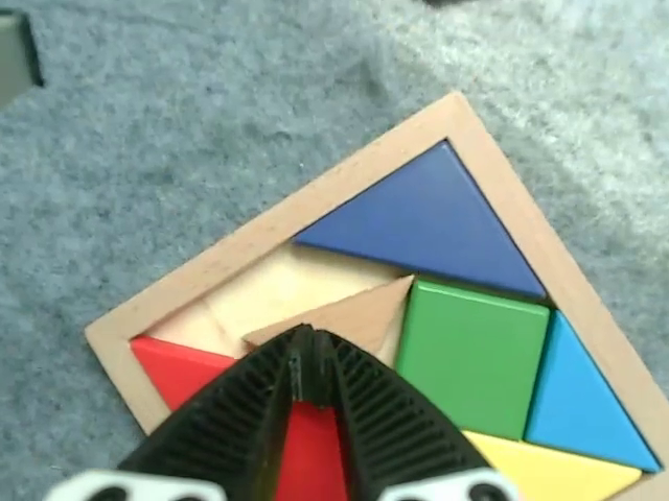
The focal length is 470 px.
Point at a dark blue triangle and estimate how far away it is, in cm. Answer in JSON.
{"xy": [425, 219], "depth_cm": 12.2}
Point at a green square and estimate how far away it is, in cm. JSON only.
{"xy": [470, 347], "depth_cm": 12.0}
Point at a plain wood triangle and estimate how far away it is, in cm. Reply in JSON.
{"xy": [361, 317], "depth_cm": 12.4}
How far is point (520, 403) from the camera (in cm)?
11.9
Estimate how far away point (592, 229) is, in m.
0.127
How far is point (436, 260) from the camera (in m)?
0.121
